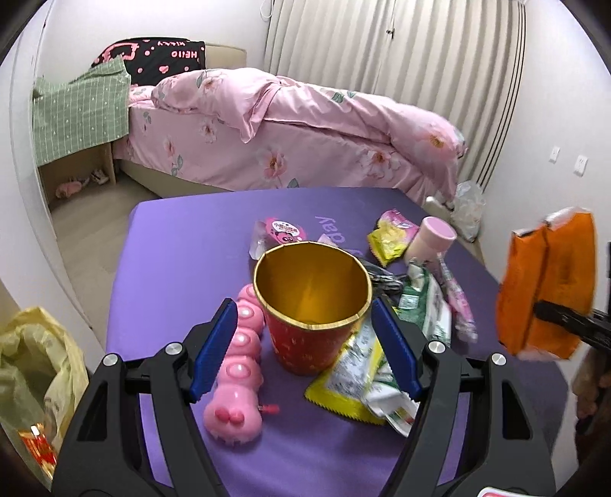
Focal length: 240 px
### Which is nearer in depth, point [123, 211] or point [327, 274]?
Point [327, 274].

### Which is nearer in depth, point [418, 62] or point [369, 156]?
Point [369, 156].

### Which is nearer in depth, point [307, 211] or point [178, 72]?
Point [307, 211].

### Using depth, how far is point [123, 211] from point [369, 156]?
~131.2 centimetres.

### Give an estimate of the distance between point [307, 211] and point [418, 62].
~224.1 centimetres.

